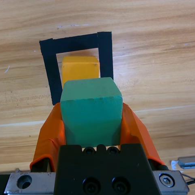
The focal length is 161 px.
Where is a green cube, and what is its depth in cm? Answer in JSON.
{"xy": [91, 110], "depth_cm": 10.9}
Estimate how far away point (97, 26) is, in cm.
21.8
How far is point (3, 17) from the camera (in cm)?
21.5
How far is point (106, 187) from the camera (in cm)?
6.0
